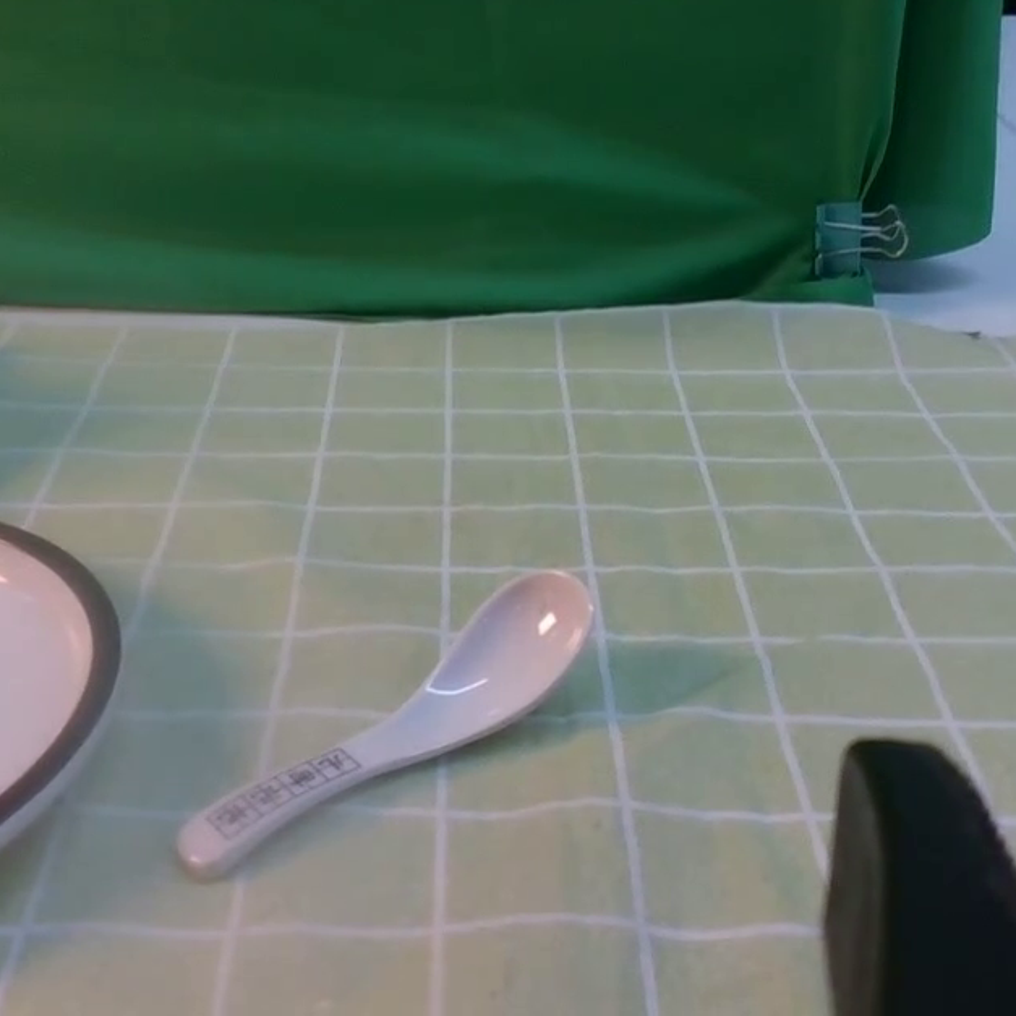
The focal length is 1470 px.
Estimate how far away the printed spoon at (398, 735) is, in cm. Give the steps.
Actual span ≈ 13.2 cm
Edge pixels: (210, 877), (589, 594)
Apparent span = √((589 − 210)² + (877 − 594)²) = 473 px
Distance = focal length × actual span ÷ apparent span = 1470 × 13.2 ÷ 473 = 41.0 cm
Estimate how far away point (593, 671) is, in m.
0.435
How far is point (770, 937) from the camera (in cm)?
34.5
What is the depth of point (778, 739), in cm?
40.8
